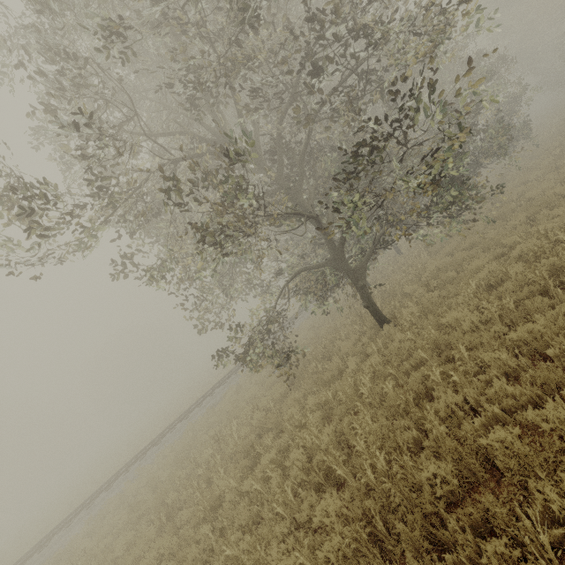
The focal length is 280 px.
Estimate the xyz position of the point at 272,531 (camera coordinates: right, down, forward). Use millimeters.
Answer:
(-193, 4752, 5383)

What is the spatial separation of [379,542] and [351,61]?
1852 cm

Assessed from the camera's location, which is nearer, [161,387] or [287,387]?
[287,387]

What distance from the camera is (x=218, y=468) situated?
8.78 m

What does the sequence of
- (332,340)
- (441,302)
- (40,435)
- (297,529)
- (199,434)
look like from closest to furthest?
(297,529)
(441,302)
(332,340)
(199,434)
(40,435)

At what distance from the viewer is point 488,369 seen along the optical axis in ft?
17.9

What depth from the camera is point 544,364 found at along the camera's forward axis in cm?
480

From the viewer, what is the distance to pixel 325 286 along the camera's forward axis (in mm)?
11820

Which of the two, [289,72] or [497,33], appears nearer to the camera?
[289,72]

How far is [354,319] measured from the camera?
12.9 m

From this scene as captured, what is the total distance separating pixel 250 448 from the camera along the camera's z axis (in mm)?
9078

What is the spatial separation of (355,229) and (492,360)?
3.89 metres

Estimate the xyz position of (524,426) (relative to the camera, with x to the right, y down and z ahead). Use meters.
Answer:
(3.66, 2.18, 4.27)

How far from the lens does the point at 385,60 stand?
14906mm

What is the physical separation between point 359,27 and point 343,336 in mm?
9841

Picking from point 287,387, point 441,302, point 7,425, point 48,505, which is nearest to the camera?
point 441,302

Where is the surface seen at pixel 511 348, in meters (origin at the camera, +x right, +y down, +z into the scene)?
(4.27, 1.23, 5.27)

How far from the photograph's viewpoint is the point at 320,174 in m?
10.5

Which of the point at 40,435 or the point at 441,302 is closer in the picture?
the point at 441,302

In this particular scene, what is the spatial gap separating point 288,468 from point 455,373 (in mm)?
4745
